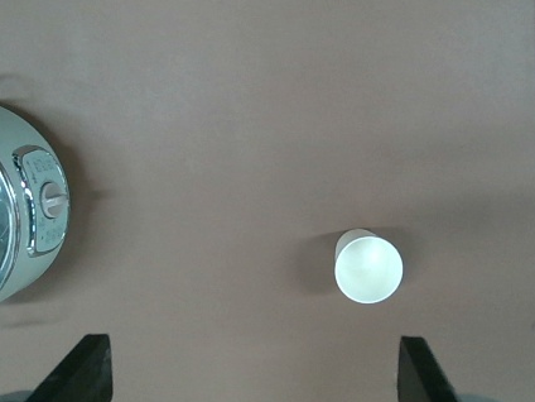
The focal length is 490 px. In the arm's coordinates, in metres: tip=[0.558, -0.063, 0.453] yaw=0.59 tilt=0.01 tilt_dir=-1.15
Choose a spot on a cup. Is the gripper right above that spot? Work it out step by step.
Cup: at (366, 259)
Spot straight below the gripper: (278, 191)
Gap right in the picture ≈ 0.099 m
Gap up in the picture ≈ -0.069 m
Picture right, in the arm's axes = (cos(yaw), sin(yaw)) = (cos(0.59), sin(0.59)) = (0.831, 0.556)
Picture up, in the arm's axes = (-sin(yaw), cos(yaw)) = (-0.556, 0.831)
Move = gap right × picture right + gap up × picture up = 0.099 × (0.831, 0.556) + (-0.069) × (-0.556, 0.831) = (0.121, -0.002) m
Goal = tip + move = (0.558, -0.063) + (0.121, -0.002) = (0.679, -0.065) m
Distance to move = √(0.121² + (-0.002)²) = 0.121 m
Lined up (within 0.02 m)? 0.121 ≥ 0.02, so no
